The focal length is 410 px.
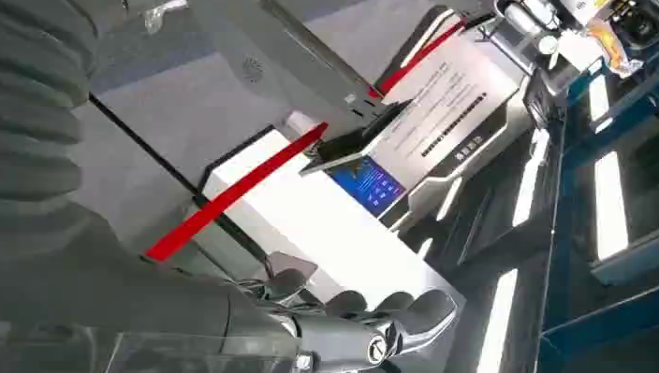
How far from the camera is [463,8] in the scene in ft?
11.290

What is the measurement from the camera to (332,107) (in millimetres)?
1500

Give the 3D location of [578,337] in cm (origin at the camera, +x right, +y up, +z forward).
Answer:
(146.7, -89.6, 225.2)

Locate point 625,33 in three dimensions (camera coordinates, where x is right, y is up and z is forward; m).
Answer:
(1.422, 0.739, 1.856)

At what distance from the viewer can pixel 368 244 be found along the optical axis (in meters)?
4.286

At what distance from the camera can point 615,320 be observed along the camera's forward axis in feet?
6.808

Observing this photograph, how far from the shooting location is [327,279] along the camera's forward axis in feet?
12.854

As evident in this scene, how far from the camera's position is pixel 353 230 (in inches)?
169.87

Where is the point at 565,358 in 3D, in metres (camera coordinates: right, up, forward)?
(1.457, -1.063, 2.352)

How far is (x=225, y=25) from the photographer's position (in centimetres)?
152.5

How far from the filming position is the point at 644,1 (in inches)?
68.68

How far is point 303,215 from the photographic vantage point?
13.558 feet
